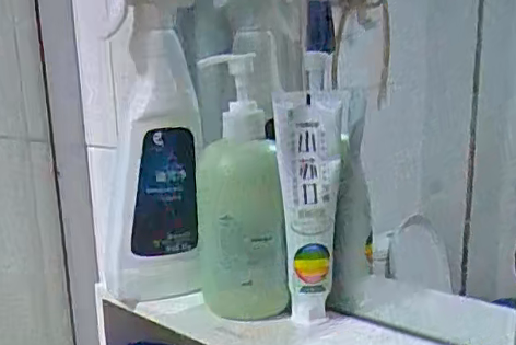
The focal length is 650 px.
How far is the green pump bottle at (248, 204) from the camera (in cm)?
48.3
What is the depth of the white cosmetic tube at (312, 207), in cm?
46.9
